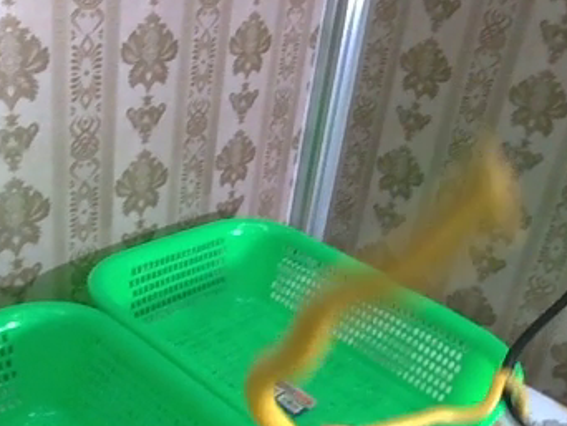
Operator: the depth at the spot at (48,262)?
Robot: 61.1 centimeters
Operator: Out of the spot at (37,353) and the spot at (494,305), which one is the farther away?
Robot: the spot at (494,305)
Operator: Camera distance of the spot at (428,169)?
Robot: 79.7 centimeters
